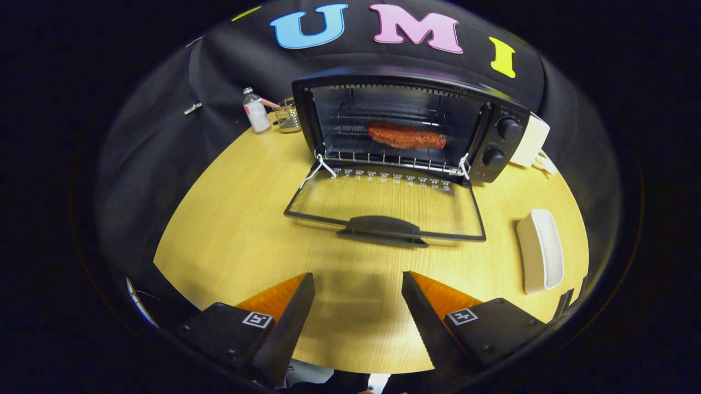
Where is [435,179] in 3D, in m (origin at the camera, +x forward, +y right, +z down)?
(0.276, 0.134, -0.047)

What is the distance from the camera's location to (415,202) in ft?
0.838

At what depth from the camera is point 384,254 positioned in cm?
21.3

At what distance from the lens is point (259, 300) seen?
0.288 ft

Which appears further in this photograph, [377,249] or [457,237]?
[377,249]

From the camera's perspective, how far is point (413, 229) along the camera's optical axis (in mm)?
197

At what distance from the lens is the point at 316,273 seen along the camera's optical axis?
0.667ft

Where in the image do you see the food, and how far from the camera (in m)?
(406,136), 0.263 m

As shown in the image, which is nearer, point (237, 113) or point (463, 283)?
point (463, 283)

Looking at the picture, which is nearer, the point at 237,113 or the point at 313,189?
the point at 313,189

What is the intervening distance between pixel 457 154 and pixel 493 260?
0.658 feet

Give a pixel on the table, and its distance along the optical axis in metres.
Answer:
(230,235), 0.252 metres

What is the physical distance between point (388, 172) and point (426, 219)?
0.113 meters

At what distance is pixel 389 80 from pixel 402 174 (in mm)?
176

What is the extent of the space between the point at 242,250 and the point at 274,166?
0.215 m

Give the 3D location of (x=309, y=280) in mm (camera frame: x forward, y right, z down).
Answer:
(132, -38, 73)

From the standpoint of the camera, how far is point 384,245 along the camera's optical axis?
221 millimetres

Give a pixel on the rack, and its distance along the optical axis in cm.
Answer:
(383,160), 27.0 cm

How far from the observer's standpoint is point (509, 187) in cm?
26.4

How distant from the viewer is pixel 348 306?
174 millimetres
